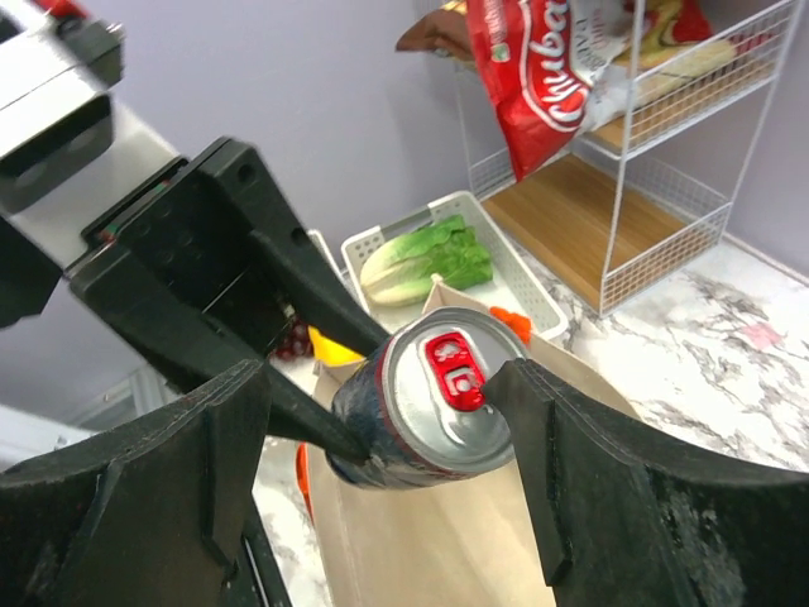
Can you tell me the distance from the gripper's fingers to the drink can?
~0.7 inches
